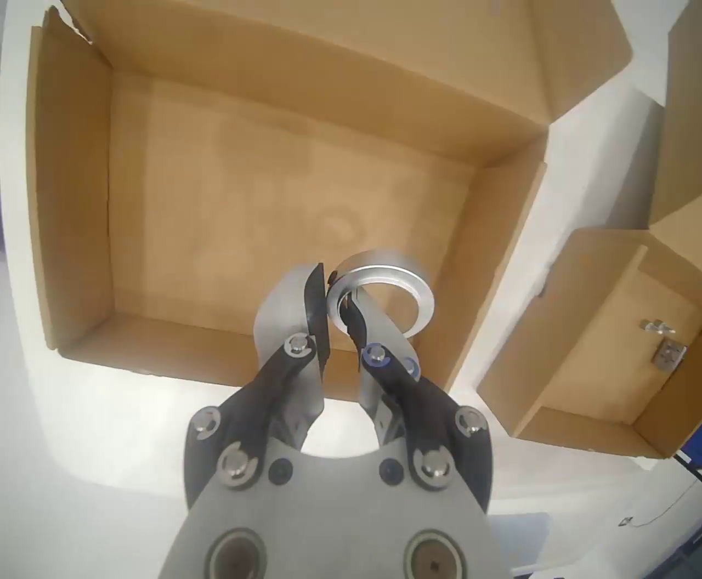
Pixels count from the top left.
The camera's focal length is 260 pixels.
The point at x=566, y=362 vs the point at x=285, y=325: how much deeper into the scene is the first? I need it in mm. About 118 millimetres.
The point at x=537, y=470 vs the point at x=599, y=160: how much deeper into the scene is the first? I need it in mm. About 147 millimetres.
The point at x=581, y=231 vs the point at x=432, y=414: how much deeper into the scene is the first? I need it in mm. About 172 millimetres.
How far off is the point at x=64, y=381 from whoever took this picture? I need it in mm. About 262 millimetres.
